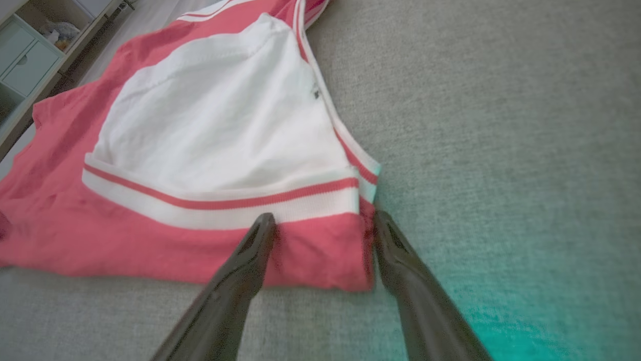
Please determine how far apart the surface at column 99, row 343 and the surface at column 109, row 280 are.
Best guess: 3.2 centimetres.

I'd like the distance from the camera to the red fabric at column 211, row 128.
13.0 centimetres.

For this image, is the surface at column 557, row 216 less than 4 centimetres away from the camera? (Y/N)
N

